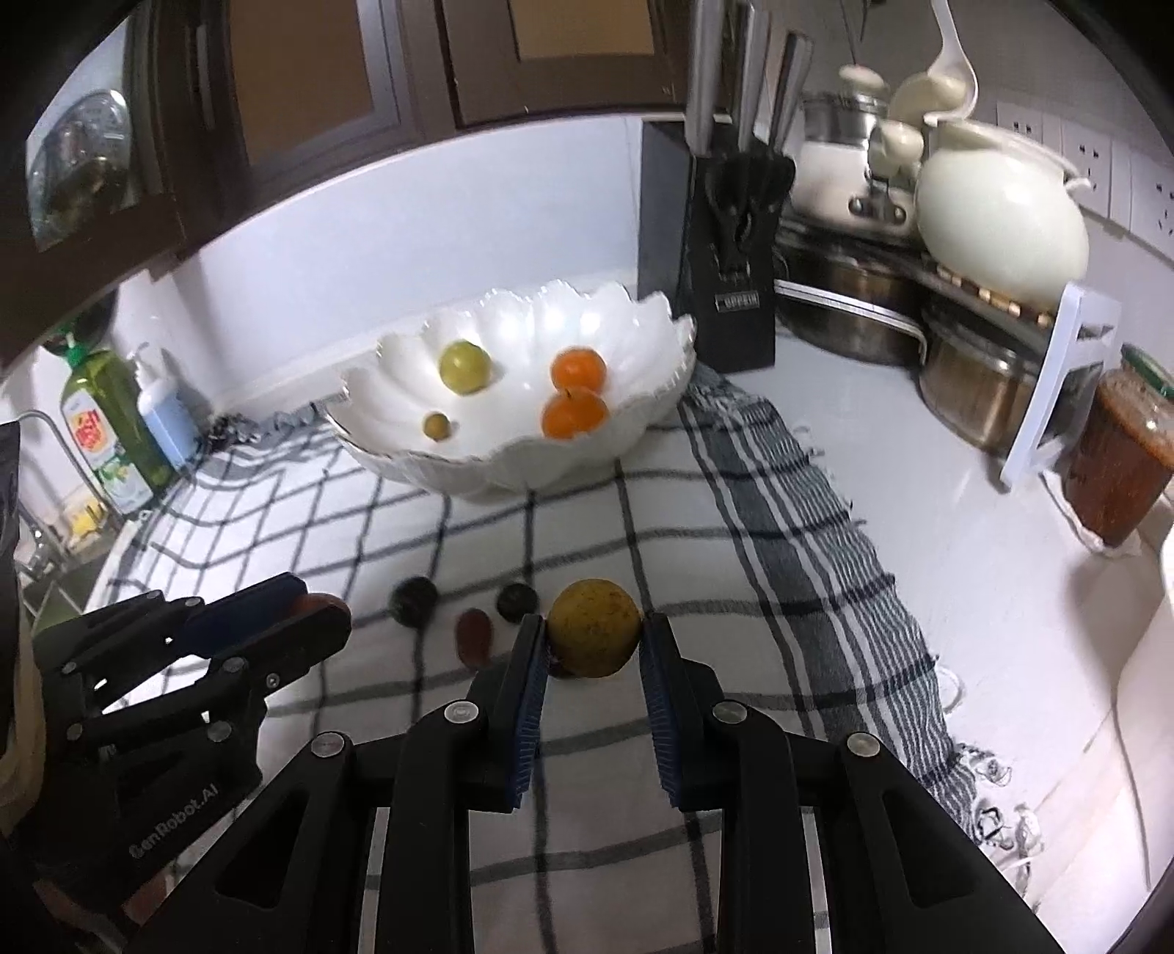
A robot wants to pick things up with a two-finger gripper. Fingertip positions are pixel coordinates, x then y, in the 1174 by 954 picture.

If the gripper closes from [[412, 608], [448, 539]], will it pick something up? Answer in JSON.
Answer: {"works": false, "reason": "finger_hits_object"}

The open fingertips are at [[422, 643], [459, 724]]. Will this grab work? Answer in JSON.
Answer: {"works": false, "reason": "misses"}

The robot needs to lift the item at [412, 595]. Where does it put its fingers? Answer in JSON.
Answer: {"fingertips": [[382, 633], [453, 580]]}

